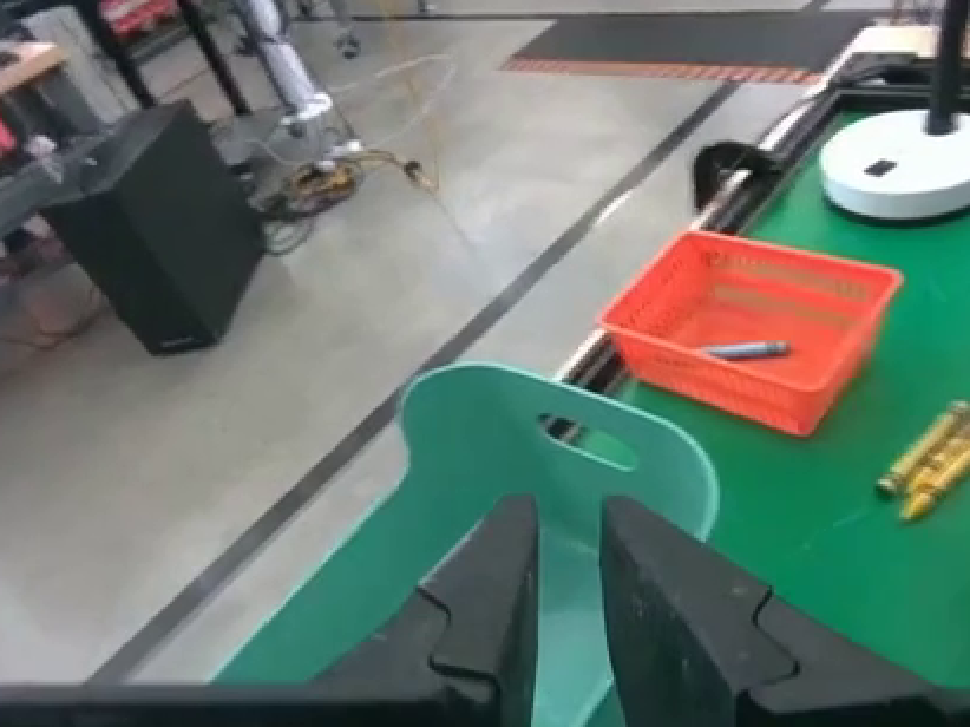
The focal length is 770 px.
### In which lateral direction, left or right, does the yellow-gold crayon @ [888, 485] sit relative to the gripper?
right

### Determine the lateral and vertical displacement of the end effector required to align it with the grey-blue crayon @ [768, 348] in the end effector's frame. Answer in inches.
6.5 right, 3.5 down

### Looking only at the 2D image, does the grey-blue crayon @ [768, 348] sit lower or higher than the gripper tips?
higher

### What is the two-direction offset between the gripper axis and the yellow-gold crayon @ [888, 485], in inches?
7.8 right, 5.1 down

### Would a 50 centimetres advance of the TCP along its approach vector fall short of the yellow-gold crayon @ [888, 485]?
nope

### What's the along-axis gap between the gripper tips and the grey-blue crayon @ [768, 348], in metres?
0.389

